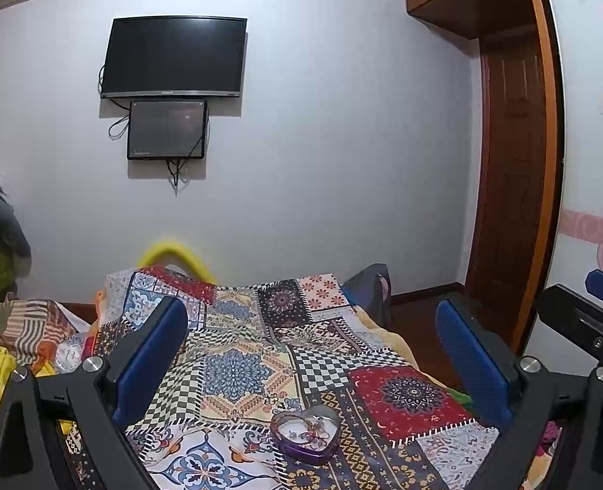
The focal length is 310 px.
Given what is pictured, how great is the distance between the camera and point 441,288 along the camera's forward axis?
2.209 metres

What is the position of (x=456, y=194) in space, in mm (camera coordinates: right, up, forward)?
(1135, 348, 2021)

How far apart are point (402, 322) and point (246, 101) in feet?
5.313

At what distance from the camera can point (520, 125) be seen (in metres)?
1.521

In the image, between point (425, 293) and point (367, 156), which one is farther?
point (425, 293)

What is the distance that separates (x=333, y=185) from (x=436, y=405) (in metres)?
1.408

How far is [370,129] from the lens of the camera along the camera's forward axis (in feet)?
5.504

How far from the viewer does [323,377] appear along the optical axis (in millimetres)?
535

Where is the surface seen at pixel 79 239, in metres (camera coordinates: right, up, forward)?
(-1.188, -0.003, 1.329)

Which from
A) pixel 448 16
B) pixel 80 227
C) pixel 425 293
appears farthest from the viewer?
pixel 425 293

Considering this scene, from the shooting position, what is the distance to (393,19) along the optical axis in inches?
59.67

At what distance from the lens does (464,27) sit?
1.518m

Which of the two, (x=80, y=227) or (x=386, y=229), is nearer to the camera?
(x=80, y=227)

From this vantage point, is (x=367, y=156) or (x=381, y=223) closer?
(x=367, y=156)

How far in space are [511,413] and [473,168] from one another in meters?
2.346

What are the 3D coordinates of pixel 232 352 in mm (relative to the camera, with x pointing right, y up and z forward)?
(-134, -212, 565)

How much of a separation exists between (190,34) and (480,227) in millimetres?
2252

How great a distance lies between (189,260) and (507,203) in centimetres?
201.9

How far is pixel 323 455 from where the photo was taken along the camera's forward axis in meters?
0.332

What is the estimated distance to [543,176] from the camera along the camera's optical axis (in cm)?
141.2

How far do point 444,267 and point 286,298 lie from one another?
65.35 inches

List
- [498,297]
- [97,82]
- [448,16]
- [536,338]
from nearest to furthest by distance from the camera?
[536,338], [97,82], [448,16], [498,297]

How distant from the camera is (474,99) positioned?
1.851m
